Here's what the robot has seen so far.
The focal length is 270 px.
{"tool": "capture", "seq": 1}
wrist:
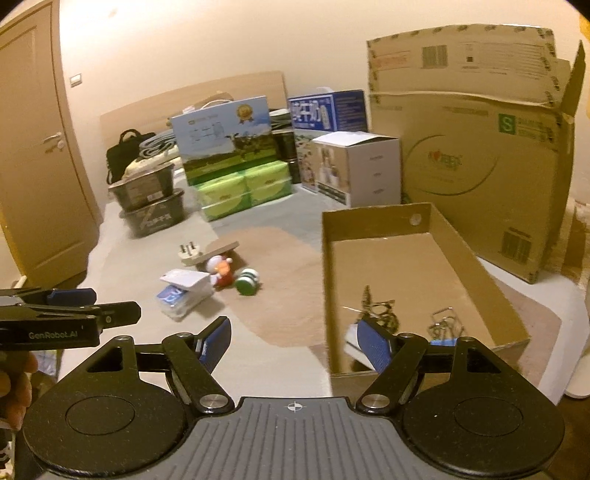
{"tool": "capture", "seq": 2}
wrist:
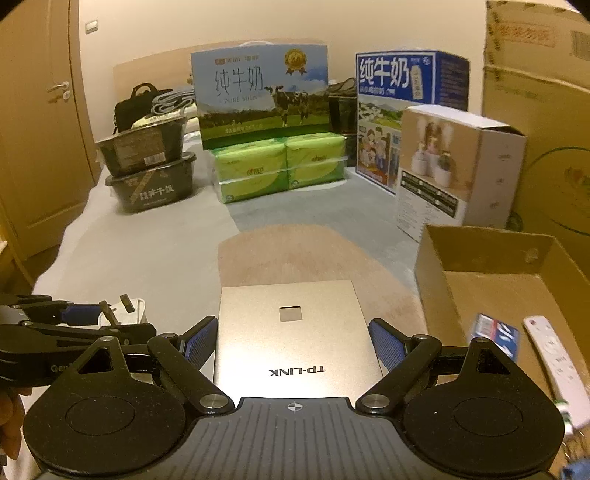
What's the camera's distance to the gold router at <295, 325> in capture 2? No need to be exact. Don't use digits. Thirteen centimetres.
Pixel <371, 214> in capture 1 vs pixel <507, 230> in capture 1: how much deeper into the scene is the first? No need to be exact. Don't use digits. Fifteen centimetres.
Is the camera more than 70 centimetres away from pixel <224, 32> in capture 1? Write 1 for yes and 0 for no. 1
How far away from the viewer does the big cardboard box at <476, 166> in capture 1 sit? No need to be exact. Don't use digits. Thirty-five centimetres.
